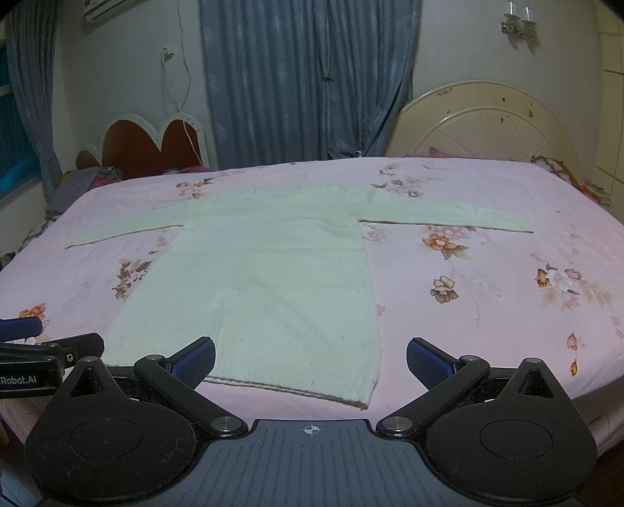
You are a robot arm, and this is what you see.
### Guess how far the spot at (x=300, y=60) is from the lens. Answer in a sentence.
The estimated depth of the spot at (x=300, y=60) from the camera is 1.50m.

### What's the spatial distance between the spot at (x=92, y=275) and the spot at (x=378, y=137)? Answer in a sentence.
The spot at (x=92, y=275) and the spot at (x=378, y=137) sit about 1.80m from each other.

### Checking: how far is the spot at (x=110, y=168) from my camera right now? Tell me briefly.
The spot at (x=110, y=168) sits 1.85m from the camera.

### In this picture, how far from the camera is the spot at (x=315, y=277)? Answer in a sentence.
Seen from the camera, the spot at (x=315, y=277) lies at a depth of 0.42m.

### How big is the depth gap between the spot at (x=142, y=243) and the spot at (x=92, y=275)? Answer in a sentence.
Seen from the camera, the spot at (x=142, y=243) lies further off than the spot at (x=92, y=275) by about 0.09m.

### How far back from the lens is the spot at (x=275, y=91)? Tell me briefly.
The spot at (x=275, y=91) sits 1.65m from the camera.

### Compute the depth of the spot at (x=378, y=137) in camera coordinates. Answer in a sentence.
The range from the camera to the spot at (x=378, y=137) is 1.76m.

